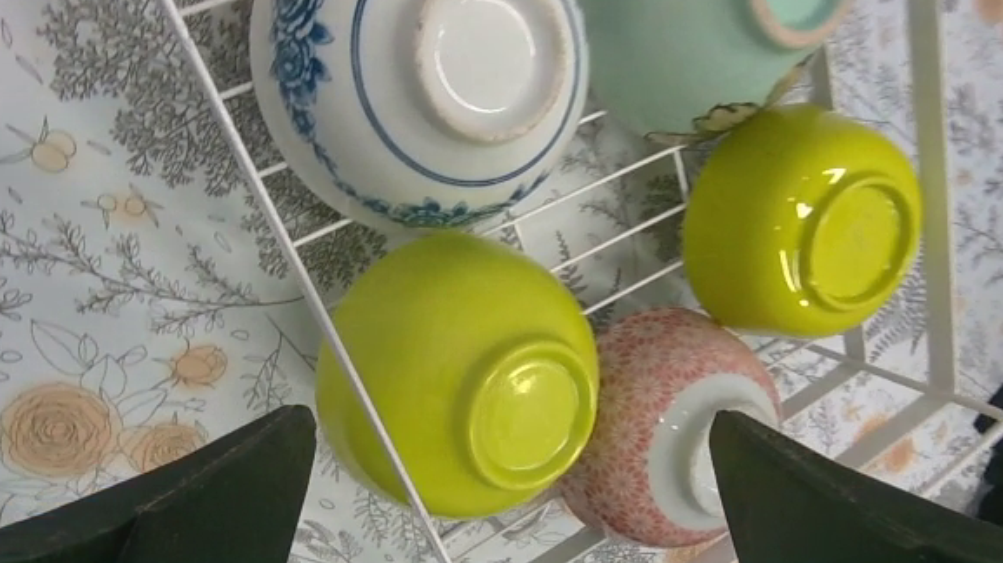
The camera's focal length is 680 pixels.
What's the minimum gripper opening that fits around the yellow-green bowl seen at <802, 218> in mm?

My estimate is 100 millimetres.

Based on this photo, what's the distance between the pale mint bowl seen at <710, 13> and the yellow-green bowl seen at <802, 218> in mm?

I get 92 millimetres.

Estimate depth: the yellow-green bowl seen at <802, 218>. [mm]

Roughly 276 millimetres.

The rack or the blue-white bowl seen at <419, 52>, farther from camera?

I think the rack.

